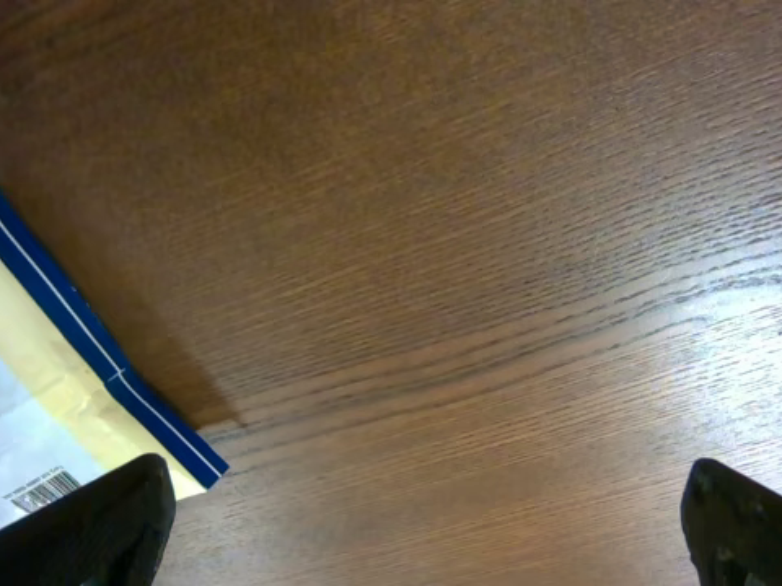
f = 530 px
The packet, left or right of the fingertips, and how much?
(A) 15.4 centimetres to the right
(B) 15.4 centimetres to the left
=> B
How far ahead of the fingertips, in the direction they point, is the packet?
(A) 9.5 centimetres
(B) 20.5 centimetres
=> A
